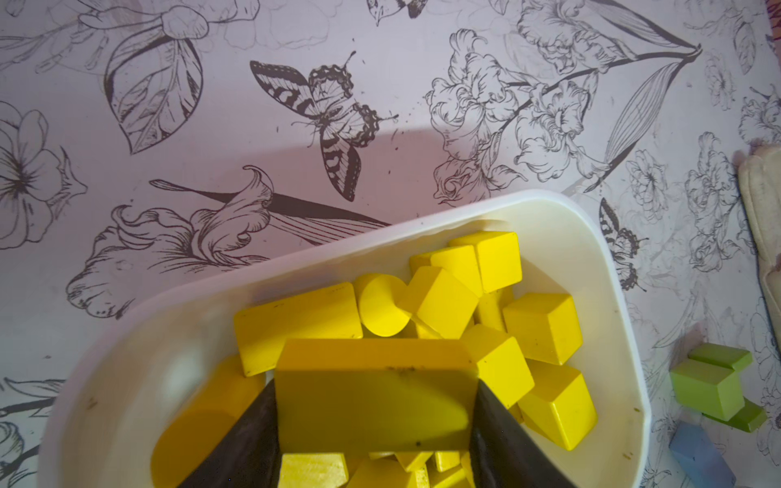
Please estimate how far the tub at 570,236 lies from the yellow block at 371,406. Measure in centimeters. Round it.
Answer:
That's roughly 14cm.
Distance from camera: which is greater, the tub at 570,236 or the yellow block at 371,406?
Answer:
The tub is the farther one.
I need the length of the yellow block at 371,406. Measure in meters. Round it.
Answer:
It's about 0.06m long.
